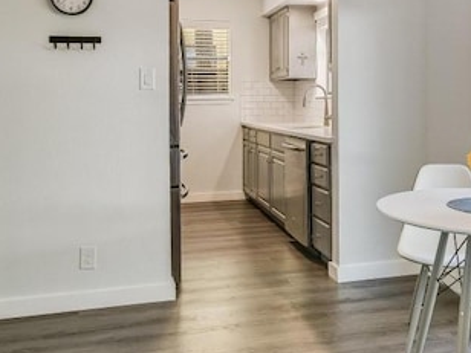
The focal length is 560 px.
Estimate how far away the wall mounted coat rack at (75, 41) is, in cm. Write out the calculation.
Endpoints: (48, 41), (101, 42)
Real size ~ 29.3 cm
Size in the image = sqrt((101 - 48)**2 + (42 - 41)**2) = 53 px
Depth = focal length * real size / size in the image = 560 * 29.3 / 53 = 309.6 cm
